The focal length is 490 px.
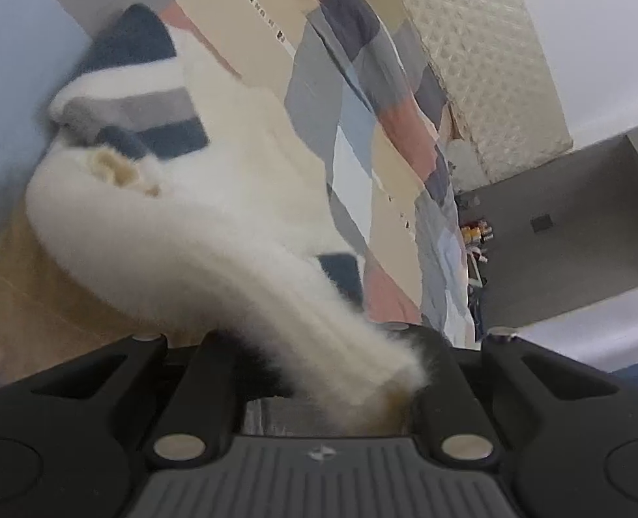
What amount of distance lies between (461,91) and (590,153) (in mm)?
641

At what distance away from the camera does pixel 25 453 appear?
0.188ft

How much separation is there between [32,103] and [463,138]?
5.107 feet

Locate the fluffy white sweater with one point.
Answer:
(194,249)

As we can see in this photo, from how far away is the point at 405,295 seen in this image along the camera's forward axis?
105.7 cm

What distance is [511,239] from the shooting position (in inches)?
82.70

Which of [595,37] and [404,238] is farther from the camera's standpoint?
[595,37]

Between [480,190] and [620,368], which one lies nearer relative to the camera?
[480,190]

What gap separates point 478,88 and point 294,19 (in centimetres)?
85.1

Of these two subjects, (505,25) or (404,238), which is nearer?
(404,238)

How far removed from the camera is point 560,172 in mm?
1785

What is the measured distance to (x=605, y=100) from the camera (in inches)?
62.45

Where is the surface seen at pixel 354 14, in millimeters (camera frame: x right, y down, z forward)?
(86, -582, 1071)

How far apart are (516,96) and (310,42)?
918 millimetres

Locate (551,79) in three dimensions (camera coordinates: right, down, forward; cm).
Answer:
(81.2, -60.2, 148.8)

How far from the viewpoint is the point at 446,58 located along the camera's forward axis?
1.45 meters

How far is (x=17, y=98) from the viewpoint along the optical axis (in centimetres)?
33.6

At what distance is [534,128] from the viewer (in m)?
1.63
